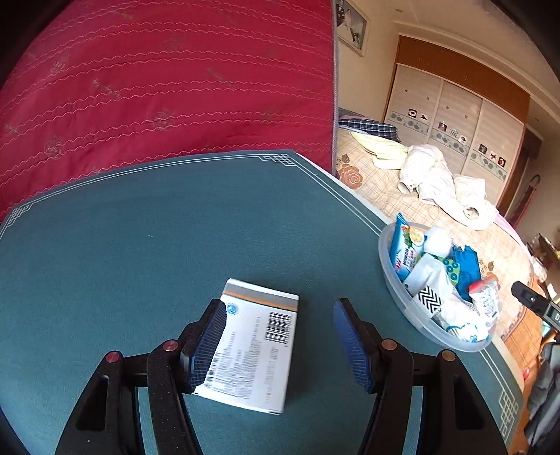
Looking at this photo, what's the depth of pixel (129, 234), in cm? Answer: about 22.3 cm
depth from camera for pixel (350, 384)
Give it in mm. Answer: about 148 mm
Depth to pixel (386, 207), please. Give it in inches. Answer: about 35.9 in
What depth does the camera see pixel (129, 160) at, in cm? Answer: about 41.3 cm
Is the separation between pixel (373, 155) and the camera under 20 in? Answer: no
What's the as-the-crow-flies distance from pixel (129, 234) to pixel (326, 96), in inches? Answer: about 31.4 in
